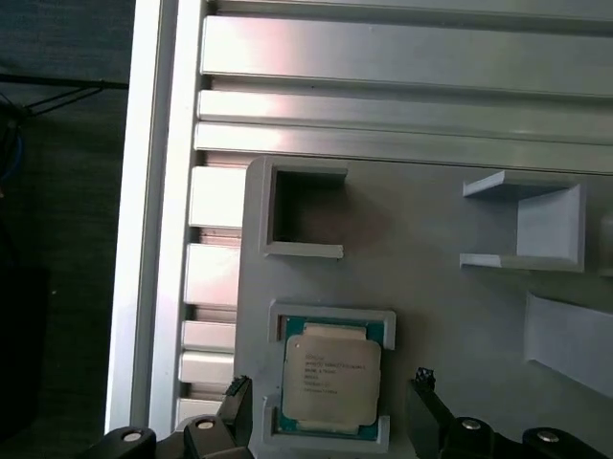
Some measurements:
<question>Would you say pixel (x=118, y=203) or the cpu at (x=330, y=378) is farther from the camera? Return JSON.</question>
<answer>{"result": "pixel (x=118, y=203)"}</answer>
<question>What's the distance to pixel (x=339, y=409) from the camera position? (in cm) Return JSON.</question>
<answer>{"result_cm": 17.0}</answer>
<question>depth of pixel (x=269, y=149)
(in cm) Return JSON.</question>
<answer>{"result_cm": 19.6}</answer>
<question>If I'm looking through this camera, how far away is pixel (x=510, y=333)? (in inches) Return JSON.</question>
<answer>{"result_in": 7.2}</answer>
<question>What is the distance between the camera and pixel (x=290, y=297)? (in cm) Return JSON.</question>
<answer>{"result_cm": 18.6}</answer>
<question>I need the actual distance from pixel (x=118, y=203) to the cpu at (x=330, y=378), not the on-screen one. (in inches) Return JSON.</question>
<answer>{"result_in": 40.6}</answer>
